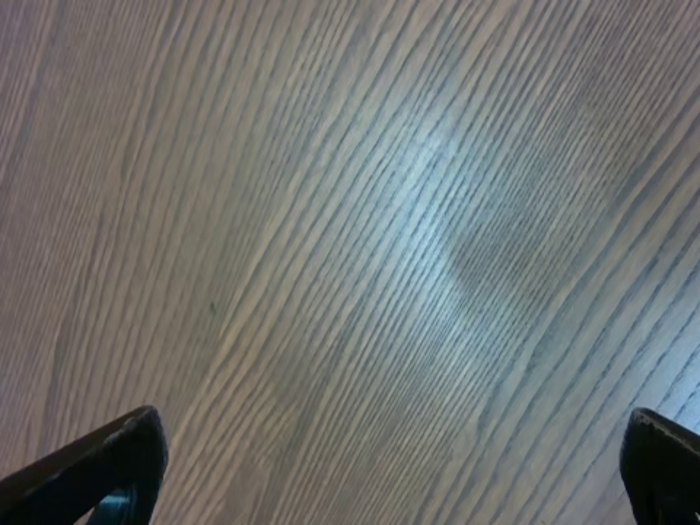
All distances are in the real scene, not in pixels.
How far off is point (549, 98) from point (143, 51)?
0.252 m

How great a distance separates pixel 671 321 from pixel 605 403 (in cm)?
5.4

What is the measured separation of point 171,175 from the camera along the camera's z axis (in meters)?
0.318

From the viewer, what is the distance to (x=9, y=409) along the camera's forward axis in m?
0.405

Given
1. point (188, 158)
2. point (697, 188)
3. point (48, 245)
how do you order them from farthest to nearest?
point (48, 245) > point (188, 158) > point (697, 188)

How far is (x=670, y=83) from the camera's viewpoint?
0.684ft

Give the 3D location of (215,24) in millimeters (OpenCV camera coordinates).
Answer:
(-81, -144, 292)

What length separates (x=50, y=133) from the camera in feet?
1.149

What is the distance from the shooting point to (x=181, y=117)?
30.9 cm

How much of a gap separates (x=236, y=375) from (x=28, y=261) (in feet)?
0.626

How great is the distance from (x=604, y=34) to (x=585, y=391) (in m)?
0.180

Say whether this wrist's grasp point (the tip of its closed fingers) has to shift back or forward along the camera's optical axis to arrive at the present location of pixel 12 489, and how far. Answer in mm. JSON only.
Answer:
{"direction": "back", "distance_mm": 29}

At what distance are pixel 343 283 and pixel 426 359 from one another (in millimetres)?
66

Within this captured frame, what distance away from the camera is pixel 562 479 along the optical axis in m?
0.251

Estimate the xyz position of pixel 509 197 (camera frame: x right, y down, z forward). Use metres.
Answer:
(0.084, -0.034, 0.242)

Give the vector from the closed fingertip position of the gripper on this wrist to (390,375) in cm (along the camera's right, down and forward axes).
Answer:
(1.6, 3.3, 18.5)

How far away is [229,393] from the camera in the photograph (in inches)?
12.75

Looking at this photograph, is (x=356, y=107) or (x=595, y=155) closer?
(x=595, y=155)

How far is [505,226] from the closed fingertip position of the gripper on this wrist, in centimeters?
17.6

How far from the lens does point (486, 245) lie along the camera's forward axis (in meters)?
0.250

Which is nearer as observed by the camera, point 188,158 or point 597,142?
point 597,142

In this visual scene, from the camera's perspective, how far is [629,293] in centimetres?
22.7

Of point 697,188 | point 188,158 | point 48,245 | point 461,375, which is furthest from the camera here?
point 48,245

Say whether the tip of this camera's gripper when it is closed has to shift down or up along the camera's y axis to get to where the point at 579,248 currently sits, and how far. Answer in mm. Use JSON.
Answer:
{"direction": "up", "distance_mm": 42}

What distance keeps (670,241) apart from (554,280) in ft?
0.188

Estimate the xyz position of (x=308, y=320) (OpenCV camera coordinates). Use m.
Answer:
(-0.025, 0.035, 0.295)

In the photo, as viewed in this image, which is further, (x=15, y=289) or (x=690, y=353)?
(x=15, y=289)
